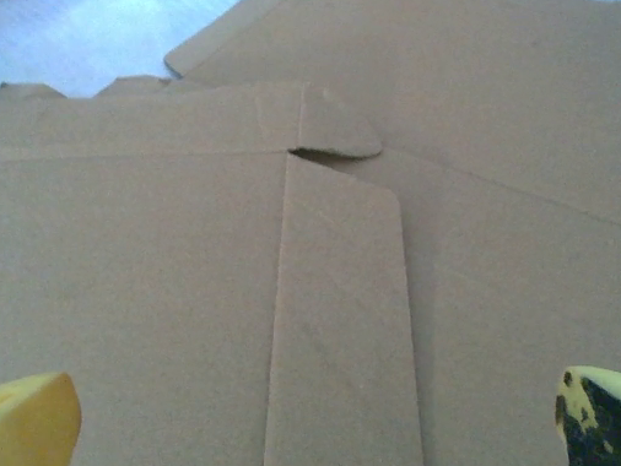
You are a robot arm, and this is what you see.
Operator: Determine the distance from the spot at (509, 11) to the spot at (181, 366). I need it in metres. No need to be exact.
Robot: 0.31 m
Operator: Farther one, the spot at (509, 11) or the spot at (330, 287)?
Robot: the spot at (509, 11)
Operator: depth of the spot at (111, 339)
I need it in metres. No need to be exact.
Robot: 0.19 m
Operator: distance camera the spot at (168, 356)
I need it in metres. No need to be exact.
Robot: 0.18 m
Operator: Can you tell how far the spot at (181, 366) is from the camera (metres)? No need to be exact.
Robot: 0.18 m
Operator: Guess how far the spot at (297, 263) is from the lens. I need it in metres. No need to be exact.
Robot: 0.20 m
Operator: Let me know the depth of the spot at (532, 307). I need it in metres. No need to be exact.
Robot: 0.18 m
